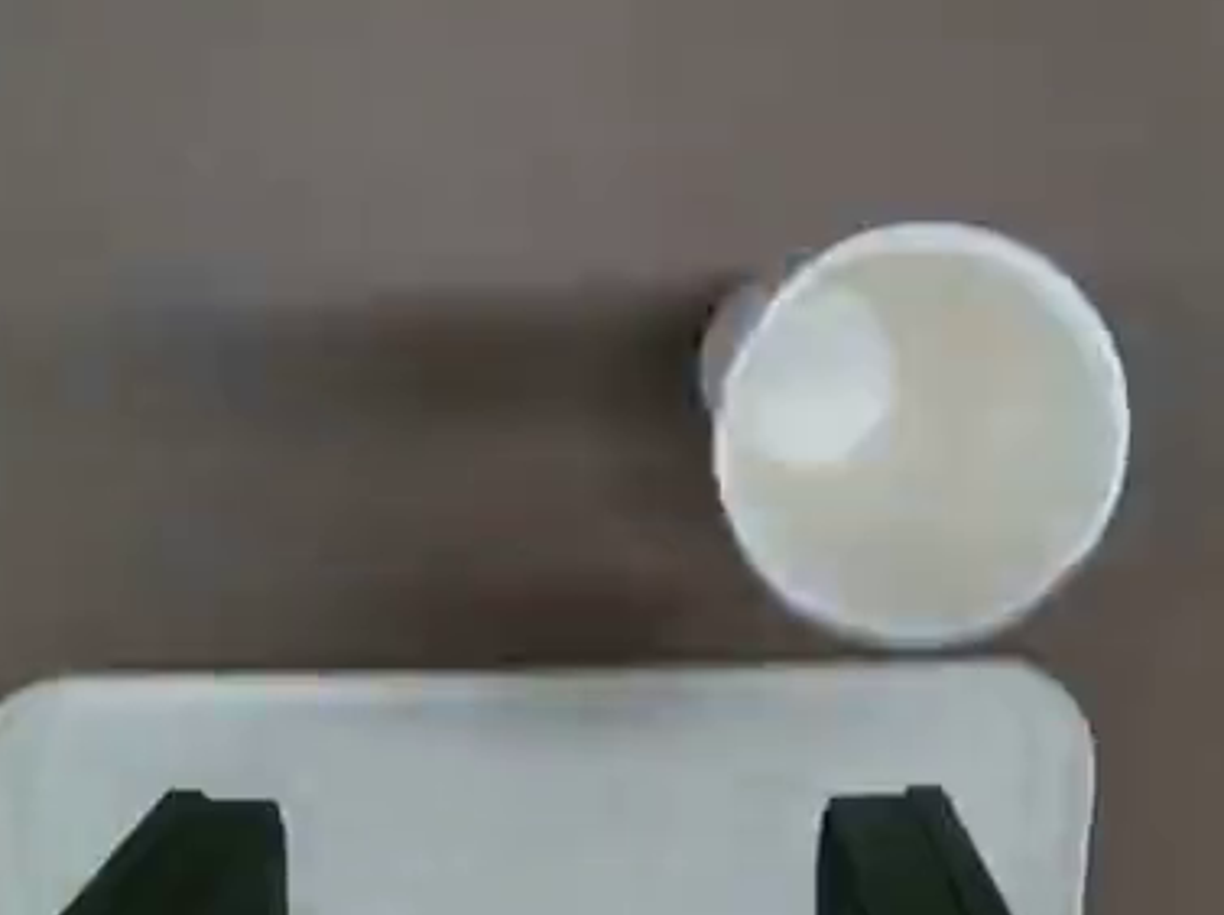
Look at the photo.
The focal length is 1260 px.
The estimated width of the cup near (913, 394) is 8 cm.
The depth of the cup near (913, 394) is 32 cm.
